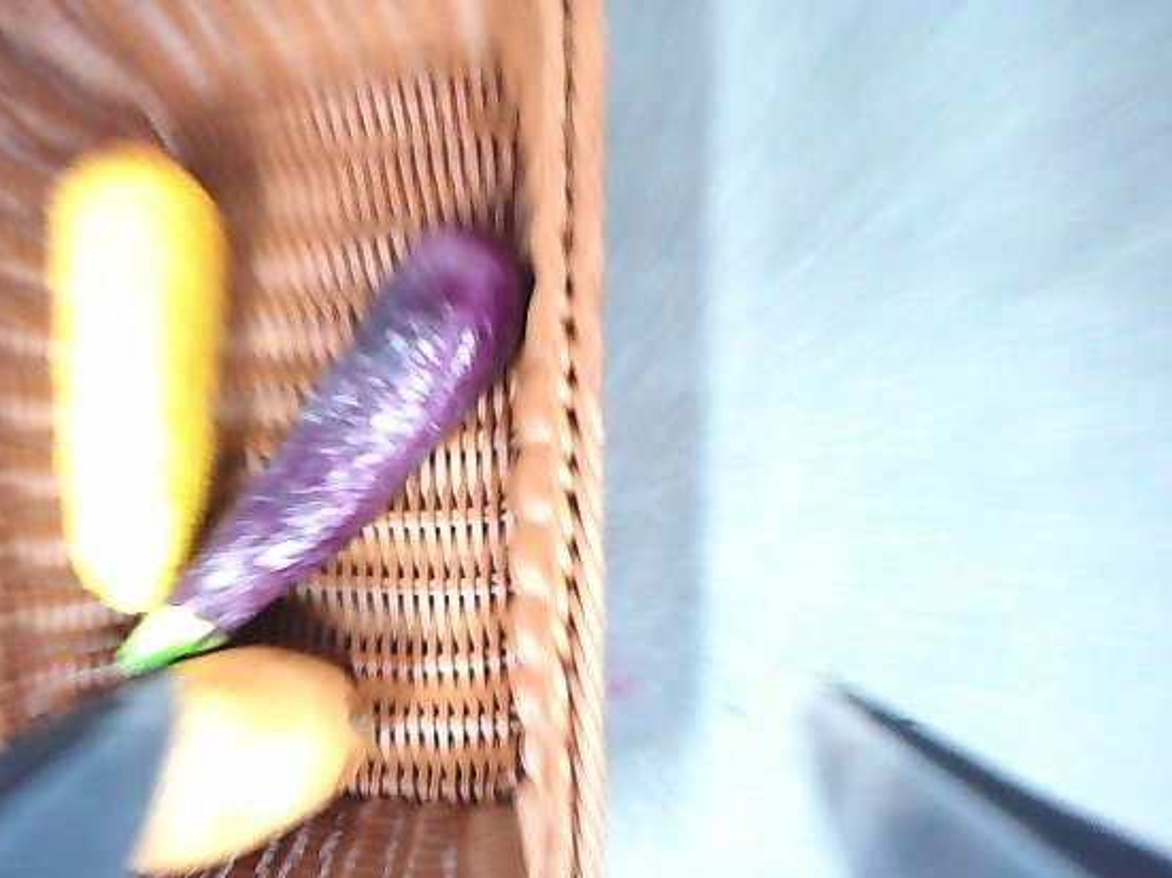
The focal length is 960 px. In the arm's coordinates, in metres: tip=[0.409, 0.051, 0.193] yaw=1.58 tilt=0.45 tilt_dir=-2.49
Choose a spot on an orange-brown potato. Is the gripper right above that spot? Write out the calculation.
Orange-brown potato: pixel (247, 753)
Spot straight below the gripper: (668, 597)
Error right in the picture: about -0.104 m
Error up in the picture: about -0.040 m
Picture right, in the arm's axes = (cos(yaw), sin(yaw)) = (cos(1.58), sin(1.58)) = (-0.009, 1.000)
Picture up, in the arm's axes = (-sin(yaw), cos(yaw)) = (-1.000, -0.009)
Move = error right * picture right + error up * picture up = -0.104 * (-0.009, 1.000) + (-0.040) * (-1.000, -0.009) = (0.041, -0.104) m
New position = tip + move = (0.409, 0.051) + (0.041, -0.104) = (0.450, -0.053) m
Distance to move = sqrt(0.041^2 + (-0.104)^2) = 0.112 m
Lined up (within 0.02 m)? 0.112 >= 0.02, so no
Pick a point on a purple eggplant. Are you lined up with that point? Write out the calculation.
Purple eggplant: pixel (354, 436)
Spot straight below the gripper: (668, 597)
Error right in the picture: about -0.081 m
Error up in the picture: about 0.047 m
Picture right, in the arm's axes = (cos(yaw), sin(yaw)) = (cos(1.58), sin(1.58)) = (-0.009, 1.000)
Picture up, in the arm's axes = (-sin(yaw), cos(yaw)) = (-1.000, -0.009)
Move = error right * picture right + error up * picture up = -0.081 * (-0.009, 1.000) + 0.047 * (-1.000, -0.009) = (-0.046, -0.081) m
New position = tip + move = (0.409, 0.051) + (-0.046, -0.081) = (0.363, -0.030) m
Distance to move = sqrt((-0.046)^2 + (-0.081)^2) = 0.093 m
Lined up (within 0.02 m)? 0.093 >= 0.02, so no
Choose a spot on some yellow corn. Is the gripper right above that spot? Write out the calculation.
Yellow corn: pixel (132, 362)
Spot straight below the gripper: (668, 597)
Error right in the picture: about -0.141 m
Error up in the picture: about 0.066 m
Picture right, in the arm's axes = (cos(yaw), sin(yaw)) = (cos(1.58), sin(1.58)) = (-0.009, 1.000)
Picture up, in the arm's axes = (-sin(yaw), cos(yaw)) = (-1.000, -0.009)
Move = error right * picture right + error up * picture up = -0.141 * (-0.009, 1.000) + 0.066 * (-1.000, -0.009) = (-0.065, -0.142) m
New position = tip + move = (0.409, 0.051) + (-0.065, -0.142) = (0.344, -0.091) m
Distance to move = sqrt((-0.065)^2 + (-0.142)^2) = 0.156 m
Lined up (within 0.02 m)? 0.156 >= 0.02, so no
